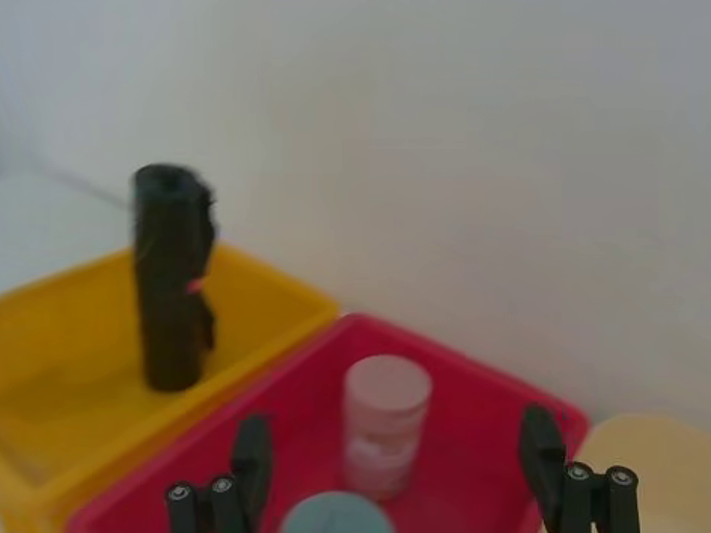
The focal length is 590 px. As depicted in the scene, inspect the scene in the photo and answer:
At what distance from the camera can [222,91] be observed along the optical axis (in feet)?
1.80

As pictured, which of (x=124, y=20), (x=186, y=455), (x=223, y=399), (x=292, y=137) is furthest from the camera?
(x=124, y=20)

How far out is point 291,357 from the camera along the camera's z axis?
369 millimetres

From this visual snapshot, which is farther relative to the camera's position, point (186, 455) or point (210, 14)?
point (210, 14)

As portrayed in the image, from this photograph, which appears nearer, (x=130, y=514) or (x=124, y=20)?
(x=130, y=514)

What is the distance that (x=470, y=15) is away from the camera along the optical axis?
1.320 feet

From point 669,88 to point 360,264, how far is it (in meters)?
0.28

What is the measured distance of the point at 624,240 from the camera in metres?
0.40

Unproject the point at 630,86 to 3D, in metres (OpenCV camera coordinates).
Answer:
(0.169, -0.110, 0.363)

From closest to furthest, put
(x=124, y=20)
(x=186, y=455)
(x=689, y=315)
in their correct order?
(x=186, y=455)
(x=689, y=315)
(x=124, y=20)

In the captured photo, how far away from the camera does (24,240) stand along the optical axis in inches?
23.50

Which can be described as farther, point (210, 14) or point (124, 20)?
point (124, 20)

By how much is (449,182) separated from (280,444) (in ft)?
0.75

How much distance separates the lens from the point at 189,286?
38.9 centimetres

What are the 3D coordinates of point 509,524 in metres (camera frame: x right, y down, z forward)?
(0.095, 0.160, 0.354)

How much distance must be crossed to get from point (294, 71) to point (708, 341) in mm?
374

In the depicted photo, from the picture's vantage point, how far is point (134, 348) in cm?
46.7

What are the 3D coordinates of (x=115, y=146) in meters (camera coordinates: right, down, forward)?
(-0.264, -0.131, 0.665)

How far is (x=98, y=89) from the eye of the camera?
2.118 ft

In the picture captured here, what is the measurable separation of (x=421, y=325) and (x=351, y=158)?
0.15 metres

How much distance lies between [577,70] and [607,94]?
0.02 meters

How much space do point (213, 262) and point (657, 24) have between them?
35.1 centimetres

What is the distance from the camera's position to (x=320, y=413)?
41.0 cm
